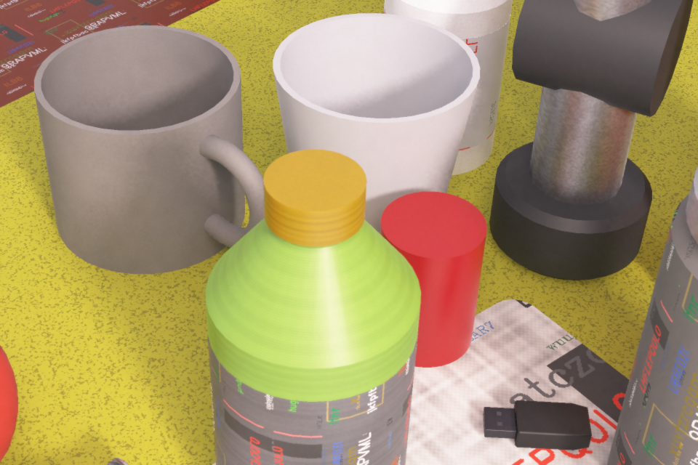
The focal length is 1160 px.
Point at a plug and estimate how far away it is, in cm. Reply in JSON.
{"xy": [540, 425], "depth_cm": 44.5}
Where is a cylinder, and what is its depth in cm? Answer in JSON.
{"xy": [440, 267], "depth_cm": 44.5}
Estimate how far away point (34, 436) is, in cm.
44.9
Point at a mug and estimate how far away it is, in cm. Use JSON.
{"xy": [146, 174], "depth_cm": 48.8}
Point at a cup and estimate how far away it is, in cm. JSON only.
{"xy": [379, 86], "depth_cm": 53.5}
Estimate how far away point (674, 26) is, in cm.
45.5
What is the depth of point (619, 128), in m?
0.491
